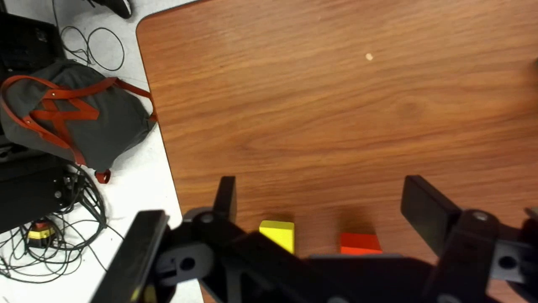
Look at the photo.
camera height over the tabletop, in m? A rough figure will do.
It's 0.25 m up.
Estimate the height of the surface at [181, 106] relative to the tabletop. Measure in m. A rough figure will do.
It's 0.00 m up.
